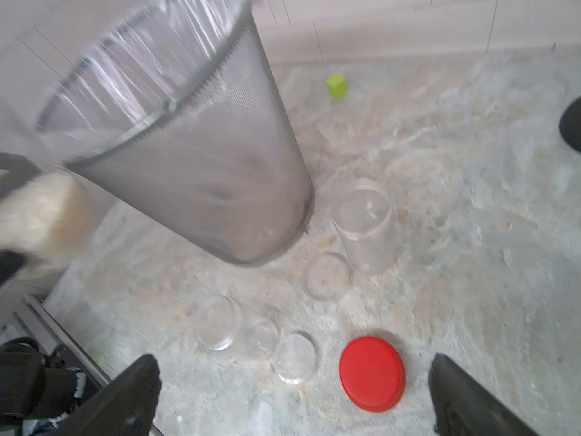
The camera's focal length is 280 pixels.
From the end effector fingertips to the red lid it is 24.8 centimetres.
